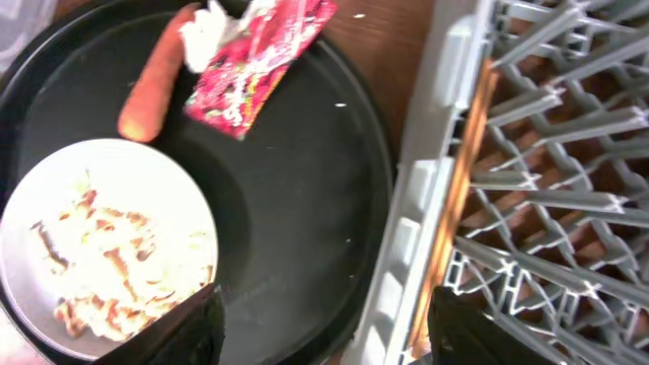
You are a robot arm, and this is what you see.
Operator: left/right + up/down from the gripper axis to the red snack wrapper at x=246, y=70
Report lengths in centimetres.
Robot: left 6.0, then up 4.3
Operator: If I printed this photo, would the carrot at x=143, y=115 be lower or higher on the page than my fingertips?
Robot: higher
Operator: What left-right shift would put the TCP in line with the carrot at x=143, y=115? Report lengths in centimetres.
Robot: left 14.7
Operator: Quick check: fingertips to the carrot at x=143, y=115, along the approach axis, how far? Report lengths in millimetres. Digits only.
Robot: 193
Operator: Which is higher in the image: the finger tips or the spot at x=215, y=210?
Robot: the spot at x=215, y=210
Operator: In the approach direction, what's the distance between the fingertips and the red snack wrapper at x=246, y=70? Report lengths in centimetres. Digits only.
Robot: 20.1
